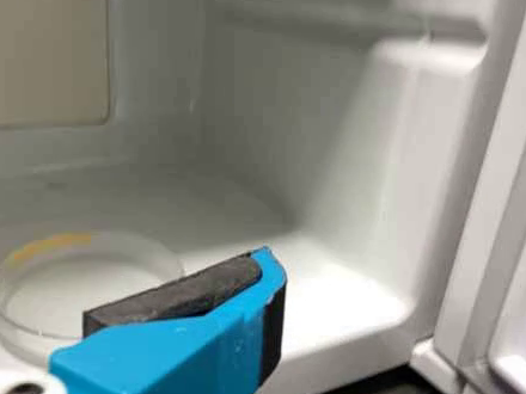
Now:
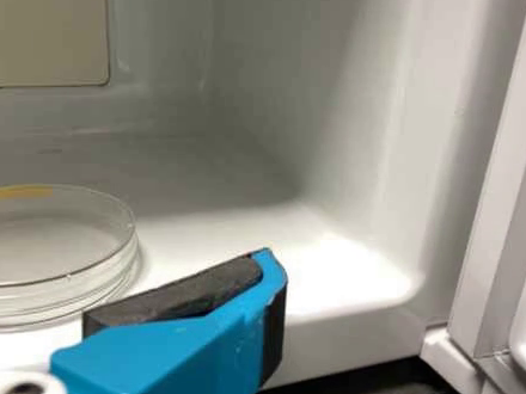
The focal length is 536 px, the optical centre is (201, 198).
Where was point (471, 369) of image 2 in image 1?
[453, 374]
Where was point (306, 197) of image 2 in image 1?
[304, 228]
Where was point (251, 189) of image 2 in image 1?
[252, 221]
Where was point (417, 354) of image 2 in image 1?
[406, 363]
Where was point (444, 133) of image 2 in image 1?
[434, 193]
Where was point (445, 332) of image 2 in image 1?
[431, 343]
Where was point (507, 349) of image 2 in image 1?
[486, 360]
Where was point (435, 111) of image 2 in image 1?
[426, 175]
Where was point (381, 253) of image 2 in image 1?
[378, 282]
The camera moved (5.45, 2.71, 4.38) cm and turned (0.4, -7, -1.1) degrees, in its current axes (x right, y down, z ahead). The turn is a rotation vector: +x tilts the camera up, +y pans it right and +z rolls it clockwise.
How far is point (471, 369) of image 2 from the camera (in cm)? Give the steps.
In image 1: (453, 374)
Lens distortion: small
With the camera's turn undone = (453, 374) rotated by (-0.4, 7, 1.1) degrees = (535, 396)
Shift in x = 535 - 471 = 64 px
Pixels from centre = 535 - 201 = 334 px
Depth = (focal length × move right - pixels from centre × move ahead) / shift = (536 × 5.45 - 334 × 4.38) / 64 = (2921.2 - 1462.92) / 64 = 1458.28 / 64 = 22.8 cm
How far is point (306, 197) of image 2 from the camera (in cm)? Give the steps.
In image 1: (304, 228)
Lens distortion: small
With the camera's turn undone = (304, 228) rotated by (-0.4, 7, 1.1) degrees = (373, 235)
Shift in x = 373 - 306 = 67 px
Pixels from centre = 373 - 201 = 172 px
Depth = (focal length × move right - pixels from centre × move ahead) / shift = (536 × 5.45 - 172 × 4.38) / 67 = (2921.2 - 753.36) / 67 = 2167.84 / 67 = 32.4 cm
